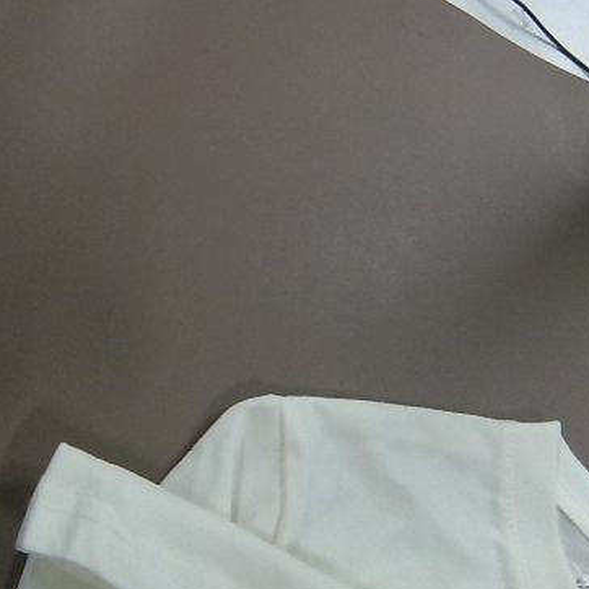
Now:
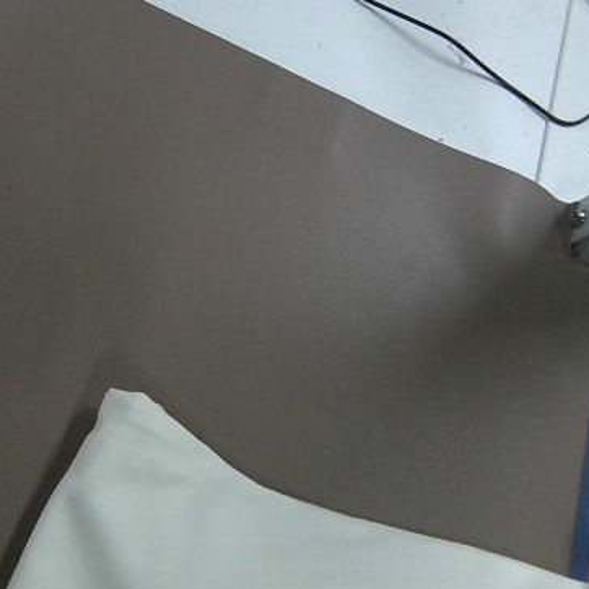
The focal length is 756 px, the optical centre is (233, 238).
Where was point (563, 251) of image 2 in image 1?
out of view
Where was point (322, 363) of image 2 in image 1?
[466, 228]
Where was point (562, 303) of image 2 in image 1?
out of view
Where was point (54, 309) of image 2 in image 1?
[249, 156]
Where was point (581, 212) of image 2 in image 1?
out of view
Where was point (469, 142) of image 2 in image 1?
hidden
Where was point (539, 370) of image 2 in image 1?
out of view
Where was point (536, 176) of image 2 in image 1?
out of view
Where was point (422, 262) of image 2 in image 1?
[539, 158]
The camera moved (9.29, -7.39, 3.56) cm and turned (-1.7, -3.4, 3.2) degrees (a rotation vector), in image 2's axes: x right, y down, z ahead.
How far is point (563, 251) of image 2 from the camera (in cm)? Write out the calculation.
Same point in image 1: out of view, so can't triangulate
Depth by eye: about 37.0 cm
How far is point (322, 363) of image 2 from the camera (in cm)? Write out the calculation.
Same point in image 1: (466, 228)
Lens distortion: small
Without the rotation = (466, 228) rotated by (1.7, 3.4, -3.2) degrees = (515, 191)
Parallax in x = 515 - 322 = 193 px
Pixels from centre = 515 - 233 = 282 px
Depth = (focal length * move right - pixels from centre * move ahead) / parallax = (756 * 9.29 - 282 * 3.56) / 193 = (7023.24 - 1003.92) / 193 = 6019.32 / 193 = 31.2 cm
